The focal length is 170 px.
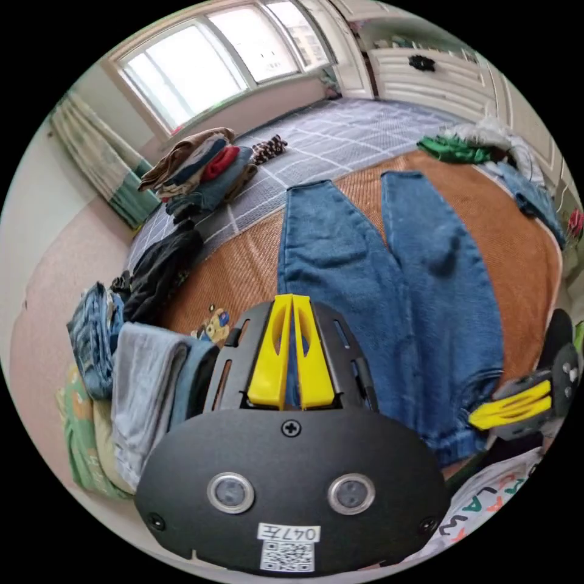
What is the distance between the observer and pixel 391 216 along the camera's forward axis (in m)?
0.380

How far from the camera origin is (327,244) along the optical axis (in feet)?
1.324

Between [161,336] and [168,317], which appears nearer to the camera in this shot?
[161,336]

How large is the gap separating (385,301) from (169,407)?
0.497 m

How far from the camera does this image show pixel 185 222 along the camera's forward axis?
2.345 feet

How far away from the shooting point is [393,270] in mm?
318

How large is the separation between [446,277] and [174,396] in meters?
0.625

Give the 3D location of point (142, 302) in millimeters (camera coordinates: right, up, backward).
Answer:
(-515, -17, -440)

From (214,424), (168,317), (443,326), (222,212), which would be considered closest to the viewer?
(214,424)

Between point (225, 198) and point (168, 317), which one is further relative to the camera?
point (225, 198)

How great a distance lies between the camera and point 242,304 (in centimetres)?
41.3

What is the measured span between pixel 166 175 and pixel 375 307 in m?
0.952

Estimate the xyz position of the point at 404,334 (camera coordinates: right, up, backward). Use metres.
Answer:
(0.195, -0.066, -0.260)

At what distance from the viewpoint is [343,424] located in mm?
48

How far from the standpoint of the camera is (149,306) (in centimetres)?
44.0

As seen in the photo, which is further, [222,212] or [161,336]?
[222,212]

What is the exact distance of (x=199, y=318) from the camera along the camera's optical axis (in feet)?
1.502

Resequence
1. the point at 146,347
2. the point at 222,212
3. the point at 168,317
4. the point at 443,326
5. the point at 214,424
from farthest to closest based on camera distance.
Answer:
the point at 222,212 → the point at 168,317 → the point at 146,347 → the point at 443,326 → the point at 214,424

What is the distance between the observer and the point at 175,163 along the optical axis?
46.6 cm

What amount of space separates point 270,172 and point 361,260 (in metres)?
0.719

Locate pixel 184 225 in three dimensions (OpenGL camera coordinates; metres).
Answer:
(-0.550, 0.358, -0.710)

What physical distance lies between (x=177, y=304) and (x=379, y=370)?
0.621 m

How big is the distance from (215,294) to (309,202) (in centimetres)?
41.2
